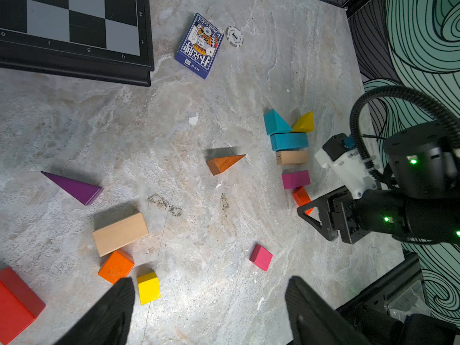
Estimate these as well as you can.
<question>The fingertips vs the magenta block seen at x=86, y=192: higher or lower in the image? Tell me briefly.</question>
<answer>The fingertips are lower in the image.</answer>
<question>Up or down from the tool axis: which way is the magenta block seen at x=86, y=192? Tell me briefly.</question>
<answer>Go down.</answer>
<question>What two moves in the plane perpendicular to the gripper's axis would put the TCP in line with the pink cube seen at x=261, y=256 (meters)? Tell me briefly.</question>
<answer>The gripper should go 0.089 m right and 0.175 m down.</answer>
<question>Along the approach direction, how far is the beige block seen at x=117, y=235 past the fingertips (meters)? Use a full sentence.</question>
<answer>Looking down the gripper's axis, the fingertips are behind the beige block seen at x=117, y=235 by 0.115 m.</answer>
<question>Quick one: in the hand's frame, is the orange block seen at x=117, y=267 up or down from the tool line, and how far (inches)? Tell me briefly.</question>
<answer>Go 4.1 in down.</answer>
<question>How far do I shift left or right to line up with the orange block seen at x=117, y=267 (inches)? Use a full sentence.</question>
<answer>The arm's lateral step to align the jaws with the orange block seen at x=117, y=267 is 4.2 in left.</answer>
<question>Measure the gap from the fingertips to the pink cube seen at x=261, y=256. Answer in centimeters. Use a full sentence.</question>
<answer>Right now, the pink cube seen at x=261, y=256 is 26.1 cm from the gripper tips.</answer>
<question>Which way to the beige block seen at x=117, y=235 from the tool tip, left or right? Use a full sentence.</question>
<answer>In the photo, the beige block seen at x=117, y=235 is found to the left of the gripper.</answer>
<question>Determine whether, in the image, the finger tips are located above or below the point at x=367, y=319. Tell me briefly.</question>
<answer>In the image, the finger tips are above the point at x=367, y=319.</answer>
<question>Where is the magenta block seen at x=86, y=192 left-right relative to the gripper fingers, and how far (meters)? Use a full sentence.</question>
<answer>The left-right offset of the magenta block seen at x=86, y=192 with respect to the end effector is 0.142 m left.</answer>
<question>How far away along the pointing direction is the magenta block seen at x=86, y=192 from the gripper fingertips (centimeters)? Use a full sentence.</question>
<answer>The fingertips would draw level with the magenta block seen at x=86, y=192 after a forward move of 13.1 cm.</answer>
